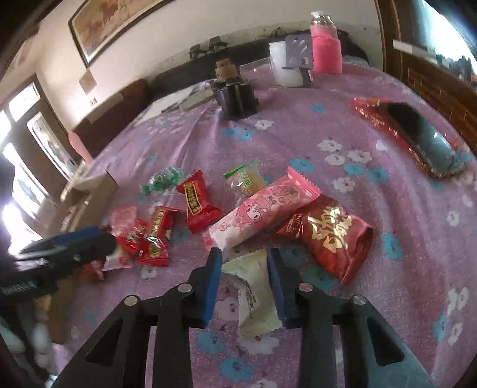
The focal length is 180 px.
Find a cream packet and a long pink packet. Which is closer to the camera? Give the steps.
Cream packet: at (253, 295), depth ≈ 10.4 cm
Long pink packet: at (267, 209), depth ≈ 12.6 cm
Compare the depths: 10.4 < 12.6
Answer: cream packet
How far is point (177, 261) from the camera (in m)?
0.15
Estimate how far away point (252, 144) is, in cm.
22.0
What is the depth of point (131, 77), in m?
1.37
